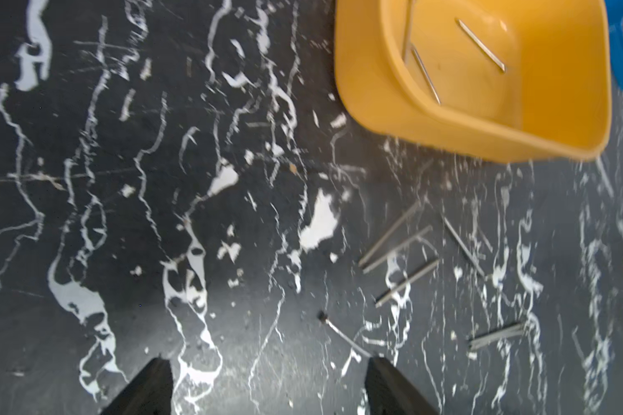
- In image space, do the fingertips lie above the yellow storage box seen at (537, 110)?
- no
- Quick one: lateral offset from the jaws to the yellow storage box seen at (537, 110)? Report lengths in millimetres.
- right 255 millimetres
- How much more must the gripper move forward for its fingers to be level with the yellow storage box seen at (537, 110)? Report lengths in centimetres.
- 21.9 centimetres
